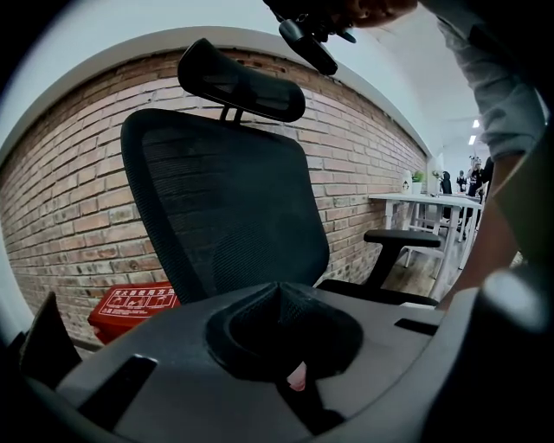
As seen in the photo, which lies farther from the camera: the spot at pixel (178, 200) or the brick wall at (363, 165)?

the brick wall at (363, 165)

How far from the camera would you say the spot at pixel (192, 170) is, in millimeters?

roughly 219 millimeters

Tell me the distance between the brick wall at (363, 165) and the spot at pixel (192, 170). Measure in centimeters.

roughly 87.3 centimeters

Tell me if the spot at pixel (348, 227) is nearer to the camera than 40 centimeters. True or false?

false

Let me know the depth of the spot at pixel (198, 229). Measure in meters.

roughly 0.205 meters

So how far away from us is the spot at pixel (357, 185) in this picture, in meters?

roughly 0.675 meters

